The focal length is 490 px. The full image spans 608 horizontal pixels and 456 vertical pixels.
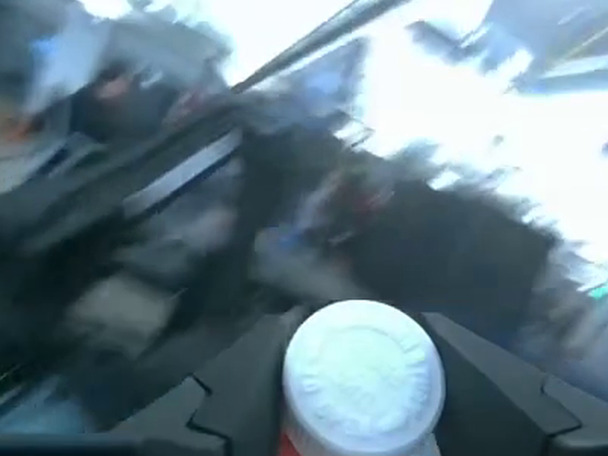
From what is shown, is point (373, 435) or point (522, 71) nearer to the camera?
point (373, 435)

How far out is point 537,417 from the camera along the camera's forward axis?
0.06m

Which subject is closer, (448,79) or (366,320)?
(366,320)

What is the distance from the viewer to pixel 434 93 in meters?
2.64

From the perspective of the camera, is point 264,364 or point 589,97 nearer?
point 264,364

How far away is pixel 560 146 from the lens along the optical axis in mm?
2652

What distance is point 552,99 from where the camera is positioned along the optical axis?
2690mm

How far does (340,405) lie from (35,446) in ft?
0.18

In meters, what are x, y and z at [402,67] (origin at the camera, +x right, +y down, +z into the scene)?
(0.519, -0.844, 2.629)

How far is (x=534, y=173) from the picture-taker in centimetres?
263.4

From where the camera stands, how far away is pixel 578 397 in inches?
2.60

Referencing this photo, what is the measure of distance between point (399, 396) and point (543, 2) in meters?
3.09

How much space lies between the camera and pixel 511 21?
266.2 centimetres

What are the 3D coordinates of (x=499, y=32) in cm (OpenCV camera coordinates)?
(105.0, -104.7, 267.4)

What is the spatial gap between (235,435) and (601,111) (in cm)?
310.1

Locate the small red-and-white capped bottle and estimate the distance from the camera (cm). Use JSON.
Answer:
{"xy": [357, 390], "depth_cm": 8.3}

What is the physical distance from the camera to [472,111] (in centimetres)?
265.7

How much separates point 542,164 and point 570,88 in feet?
1.47
